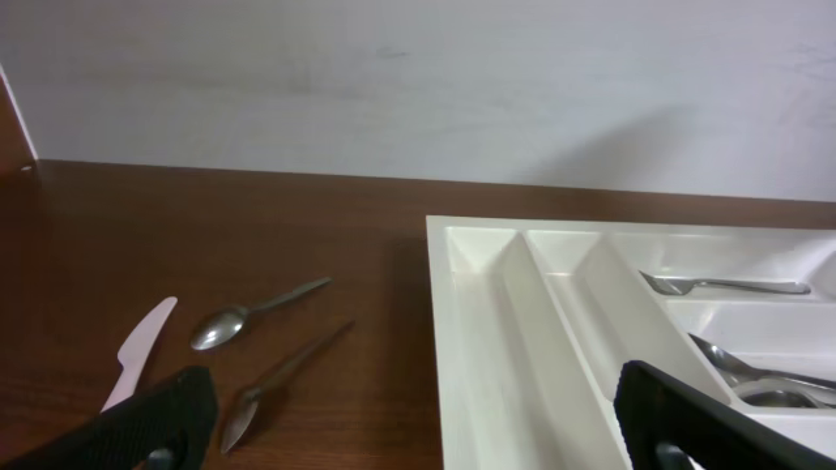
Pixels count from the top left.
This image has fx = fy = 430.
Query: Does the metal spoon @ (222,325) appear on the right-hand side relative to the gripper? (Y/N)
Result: N
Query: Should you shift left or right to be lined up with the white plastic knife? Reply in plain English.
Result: Looks like left.
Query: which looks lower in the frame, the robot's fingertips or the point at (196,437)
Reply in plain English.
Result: In the frame, the point at (196,437) appears lower than the robot's fingertips.
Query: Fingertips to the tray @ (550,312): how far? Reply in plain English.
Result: 25.3 centimeters away.
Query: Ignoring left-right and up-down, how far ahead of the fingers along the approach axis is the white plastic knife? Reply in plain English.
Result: 17.4 centimeters ahead.
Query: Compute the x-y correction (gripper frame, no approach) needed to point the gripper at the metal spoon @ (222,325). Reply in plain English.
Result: The gripper should go 15.2 centimeters left and 13.4 centimeters down.
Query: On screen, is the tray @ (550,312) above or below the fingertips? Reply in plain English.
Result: In the image, the tray @ (550,312) is above the fingertips.
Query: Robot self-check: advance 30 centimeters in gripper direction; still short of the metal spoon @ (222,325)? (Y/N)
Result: N
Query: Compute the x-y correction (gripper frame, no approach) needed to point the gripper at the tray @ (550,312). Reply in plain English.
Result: Aligning the claw with the tray @ (550,312) in the tool frame takes 10.1 centimeters right and 12.4 centimeters down.
